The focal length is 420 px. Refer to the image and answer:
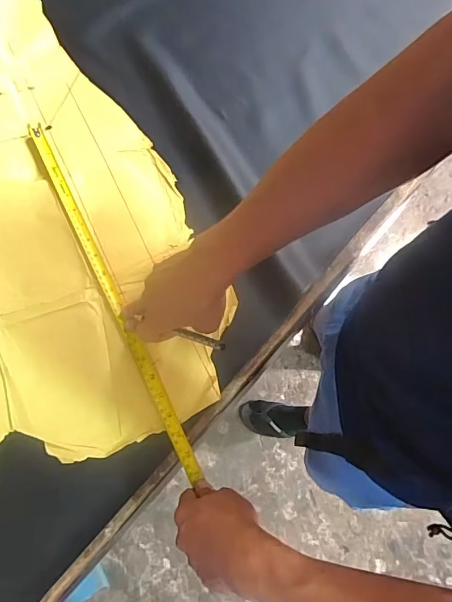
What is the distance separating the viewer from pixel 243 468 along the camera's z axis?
1306 mm

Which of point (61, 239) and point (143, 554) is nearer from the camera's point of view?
point (61, 239)

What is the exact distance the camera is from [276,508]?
1274 mm

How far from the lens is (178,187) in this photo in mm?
597

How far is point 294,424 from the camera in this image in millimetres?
1306

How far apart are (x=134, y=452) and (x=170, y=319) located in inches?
6.44

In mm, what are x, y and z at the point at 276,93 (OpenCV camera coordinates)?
(77, -322, 675)

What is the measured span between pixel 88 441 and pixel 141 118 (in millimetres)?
461

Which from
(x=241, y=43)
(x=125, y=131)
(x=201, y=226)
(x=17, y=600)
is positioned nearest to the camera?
(x=17, y=600)

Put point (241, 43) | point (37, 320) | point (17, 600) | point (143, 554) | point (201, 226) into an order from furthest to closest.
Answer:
1. point (143, 554)
2. point (241, 43)
3. point (201, 226)
4. point (37, 320)
5. point (17, 600)

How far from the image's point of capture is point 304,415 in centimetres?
131.5

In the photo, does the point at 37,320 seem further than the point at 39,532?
Yes

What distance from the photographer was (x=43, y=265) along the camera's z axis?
1.809 feet

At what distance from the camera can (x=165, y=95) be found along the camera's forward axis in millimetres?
649

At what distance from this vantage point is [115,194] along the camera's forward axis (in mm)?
594

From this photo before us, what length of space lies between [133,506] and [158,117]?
20.70 inches

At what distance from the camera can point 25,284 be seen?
0.539 metres

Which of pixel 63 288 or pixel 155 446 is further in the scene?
pixel 63 288

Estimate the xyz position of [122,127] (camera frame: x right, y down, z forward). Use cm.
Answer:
(-15.5, -25.8, 63.8)

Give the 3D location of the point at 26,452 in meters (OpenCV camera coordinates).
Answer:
(-0.228, 0.174, 0.470)

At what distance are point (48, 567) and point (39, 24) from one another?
2.530 ft

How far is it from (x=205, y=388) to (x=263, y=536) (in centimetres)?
19.3

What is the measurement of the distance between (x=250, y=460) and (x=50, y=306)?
97.2 cm
